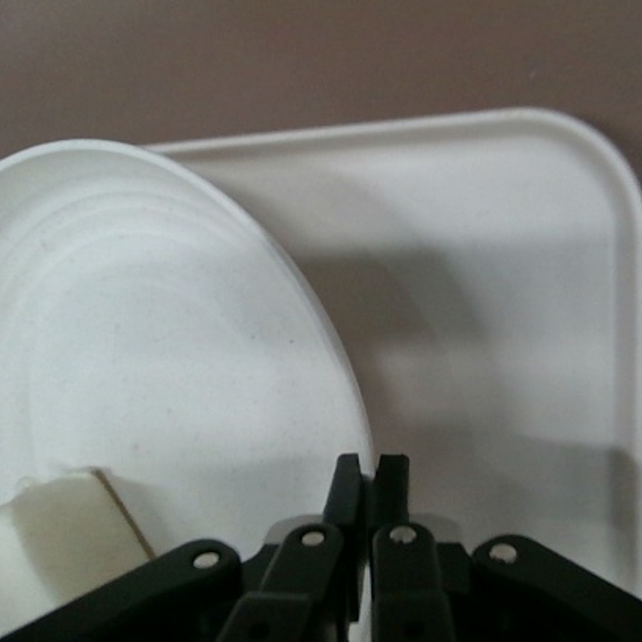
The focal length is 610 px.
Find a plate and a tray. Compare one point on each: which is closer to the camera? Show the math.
Plate: at (106, 318), depth ≈ 21.2 cm
Tray: at (469, 247), depth ≈ 18.0 cm
Depths: 18.0 < 21.2
Answer: tray
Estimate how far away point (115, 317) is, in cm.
21.0
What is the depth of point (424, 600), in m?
0.09
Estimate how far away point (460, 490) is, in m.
0.18
